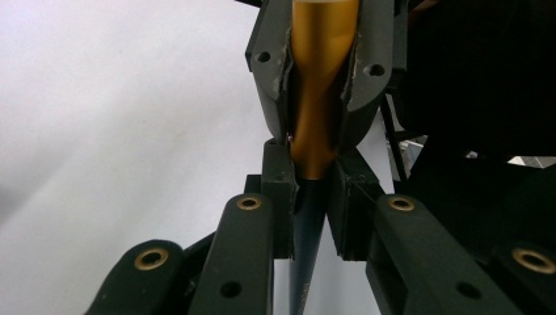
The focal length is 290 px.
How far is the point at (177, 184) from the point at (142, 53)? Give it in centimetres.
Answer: 18.0 centimetres.
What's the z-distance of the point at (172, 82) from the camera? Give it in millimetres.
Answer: 292 millimetres.
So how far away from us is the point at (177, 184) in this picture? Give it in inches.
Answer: 8.5 inches.
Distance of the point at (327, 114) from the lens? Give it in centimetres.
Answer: 8.4 centimetres.
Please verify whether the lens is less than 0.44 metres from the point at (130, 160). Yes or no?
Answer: Yes.
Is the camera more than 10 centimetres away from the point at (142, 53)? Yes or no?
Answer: Yes.
